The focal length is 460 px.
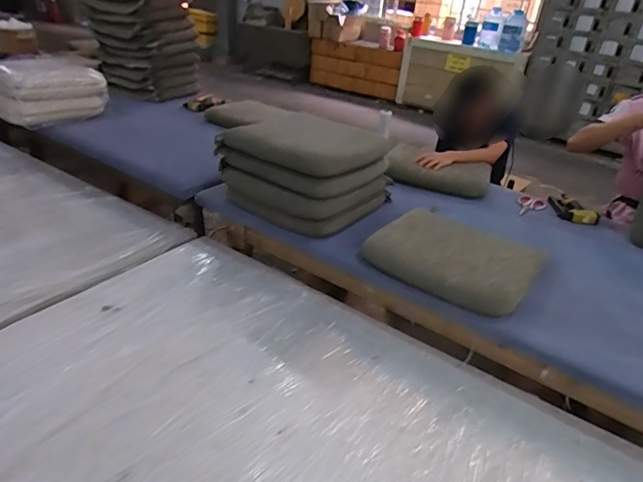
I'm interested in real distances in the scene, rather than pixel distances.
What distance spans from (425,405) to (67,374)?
828 millimetres

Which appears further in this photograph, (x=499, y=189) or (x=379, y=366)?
(x=499, y=189)

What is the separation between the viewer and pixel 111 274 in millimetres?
1418

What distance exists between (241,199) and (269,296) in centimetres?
38.9

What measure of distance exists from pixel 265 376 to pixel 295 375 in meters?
0.072

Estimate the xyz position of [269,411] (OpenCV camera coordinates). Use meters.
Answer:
(-0.115, 0.380, 1.030)

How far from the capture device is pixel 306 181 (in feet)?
4.798

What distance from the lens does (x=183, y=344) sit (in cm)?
116.7

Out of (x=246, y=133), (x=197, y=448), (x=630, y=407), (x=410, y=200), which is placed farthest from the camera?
(x=410, y=200)

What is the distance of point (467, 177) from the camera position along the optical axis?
185.3 cm

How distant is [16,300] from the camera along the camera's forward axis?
4.129 ft

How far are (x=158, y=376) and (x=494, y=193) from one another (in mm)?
1422

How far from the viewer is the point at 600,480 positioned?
957 mm

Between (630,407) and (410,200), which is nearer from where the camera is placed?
(630,407)

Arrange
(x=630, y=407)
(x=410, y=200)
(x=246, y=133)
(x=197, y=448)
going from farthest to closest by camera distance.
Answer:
1. (x=410, y=200)
2. (x=246, y=133)
3. (x=630, y=407)
4. (x=197, y=448)

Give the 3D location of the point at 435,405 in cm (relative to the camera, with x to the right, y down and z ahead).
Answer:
(26.6, 38.5, 108.2)

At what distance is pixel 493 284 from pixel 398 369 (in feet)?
1.081

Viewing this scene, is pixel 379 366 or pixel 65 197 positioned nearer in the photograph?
pixel 379 366

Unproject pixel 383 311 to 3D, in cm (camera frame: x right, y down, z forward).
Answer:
(31.4, 36.1, 235.8)

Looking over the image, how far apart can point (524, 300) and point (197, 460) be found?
2.884ft

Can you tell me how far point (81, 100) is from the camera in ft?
7.164

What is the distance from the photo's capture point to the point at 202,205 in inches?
67.15

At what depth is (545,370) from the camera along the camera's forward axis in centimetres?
114.9
